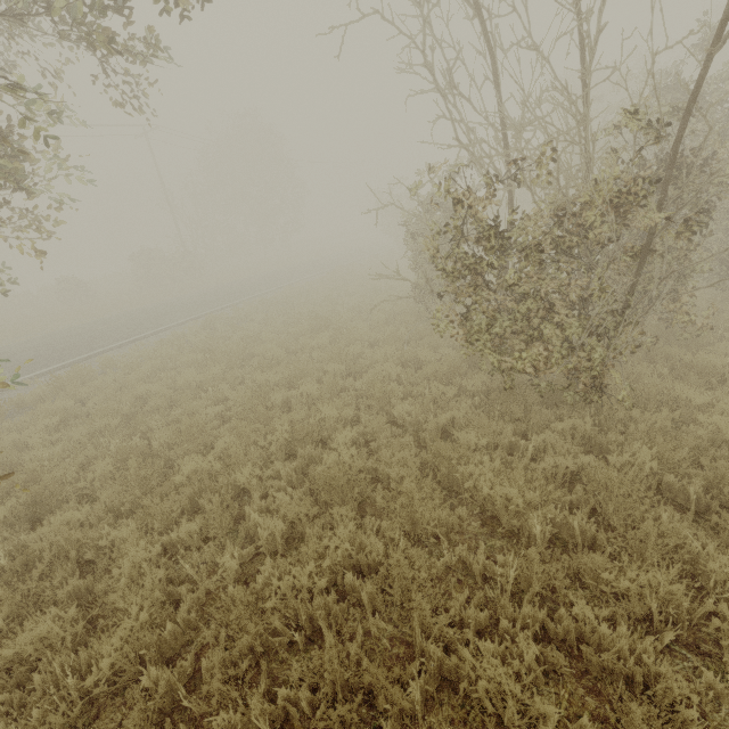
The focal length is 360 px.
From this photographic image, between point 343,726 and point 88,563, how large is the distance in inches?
155

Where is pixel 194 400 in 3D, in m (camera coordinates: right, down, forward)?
(-3.85, 0.81, 8.23)

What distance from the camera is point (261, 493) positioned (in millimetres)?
5305

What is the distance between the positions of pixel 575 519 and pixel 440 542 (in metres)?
1.52

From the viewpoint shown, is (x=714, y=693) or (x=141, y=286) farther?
(x=141, y=286)

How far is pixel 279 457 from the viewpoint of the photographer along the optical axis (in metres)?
6.07

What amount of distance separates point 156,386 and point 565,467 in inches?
339

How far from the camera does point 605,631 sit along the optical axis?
2.97 meters

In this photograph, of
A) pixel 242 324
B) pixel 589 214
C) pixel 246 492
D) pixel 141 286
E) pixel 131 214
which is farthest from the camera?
pixel 131 214

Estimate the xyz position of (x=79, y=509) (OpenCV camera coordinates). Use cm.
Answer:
(-420, 214, 537)

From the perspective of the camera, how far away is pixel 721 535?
146 inches

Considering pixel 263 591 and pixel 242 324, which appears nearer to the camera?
pixel 263 591

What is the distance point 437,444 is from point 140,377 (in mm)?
8425

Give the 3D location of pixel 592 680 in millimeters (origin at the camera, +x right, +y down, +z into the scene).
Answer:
(1843, 2551, 2941)

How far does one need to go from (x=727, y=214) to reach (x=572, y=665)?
42.8ft

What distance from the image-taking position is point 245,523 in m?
4.86

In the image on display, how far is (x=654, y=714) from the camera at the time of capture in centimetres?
250

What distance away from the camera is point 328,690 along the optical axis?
2.86m

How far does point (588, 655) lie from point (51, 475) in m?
7.39

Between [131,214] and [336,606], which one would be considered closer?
[336,606]

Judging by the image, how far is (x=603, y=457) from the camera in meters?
5.33

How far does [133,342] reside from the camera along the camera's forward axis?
573 inches

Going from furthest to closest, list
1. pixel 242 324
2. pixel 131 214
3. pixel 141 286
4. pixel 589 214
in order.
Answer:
pixel 131 214 > pixel 141 286 > pixel 242 324 > pixel 589 214
